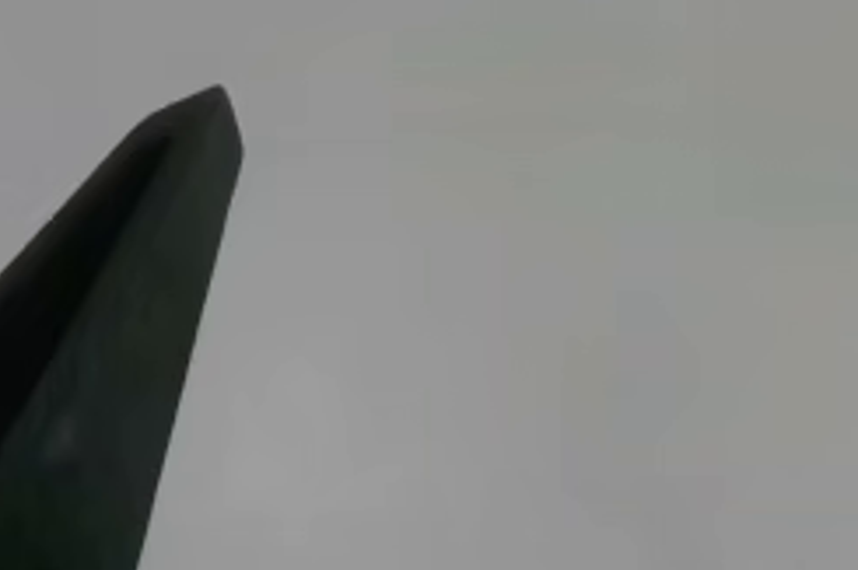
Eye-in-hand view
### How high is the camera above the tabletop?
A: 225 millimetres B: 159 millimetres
A

